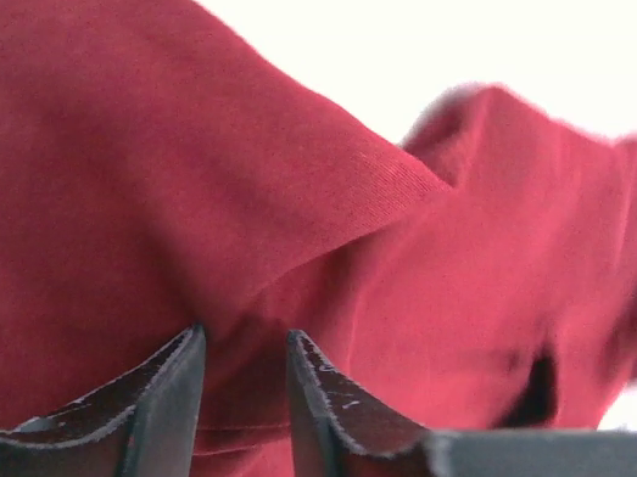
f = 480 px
**How far would the fingers have to move in a straight line to touch the maroon cloth at (100, 178) in inches?**
2.5 inches

